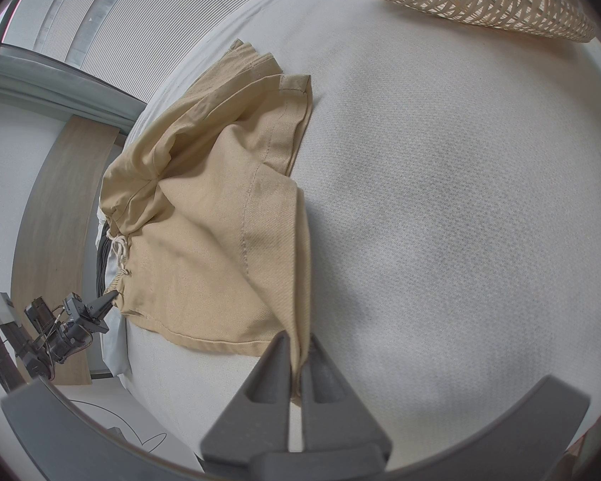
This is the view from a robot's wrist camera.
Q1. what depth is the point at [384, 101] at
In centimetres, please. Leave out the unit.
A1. 8.0

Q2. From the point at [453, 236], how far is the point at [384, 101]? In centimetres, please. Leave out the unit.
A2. 7.8

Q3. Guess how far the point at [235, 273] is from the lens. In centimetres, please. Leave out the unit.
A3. 11.1

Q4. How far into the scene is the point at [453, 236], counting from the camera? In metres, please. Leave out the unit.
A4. 0.062

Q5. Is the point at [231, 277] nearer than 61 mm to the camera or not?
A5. no

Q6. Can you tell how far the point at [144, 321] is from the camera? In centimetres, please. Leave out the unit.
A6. 19.3

